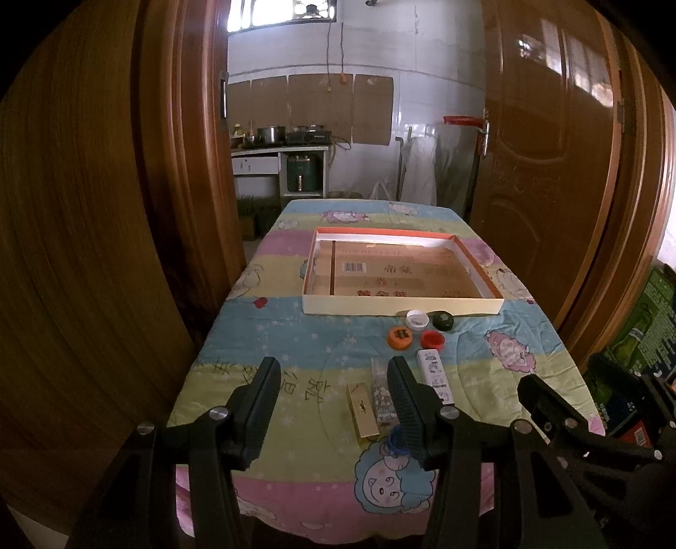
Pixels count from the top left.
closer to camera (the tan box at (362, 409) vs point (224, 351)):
The tan box at (362, 409)
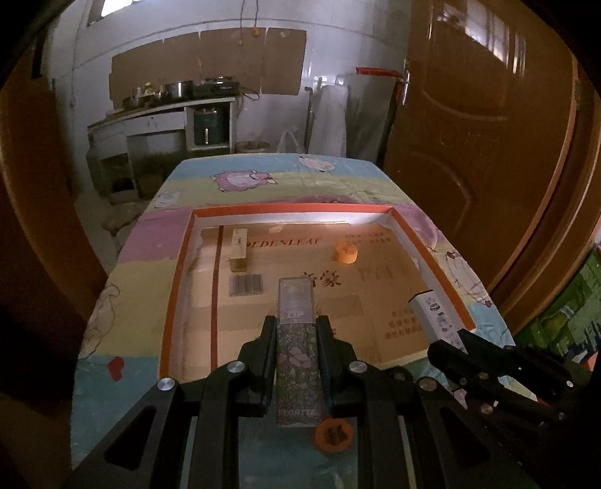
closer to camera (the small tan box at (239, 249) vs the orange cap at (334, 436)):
The orange cap
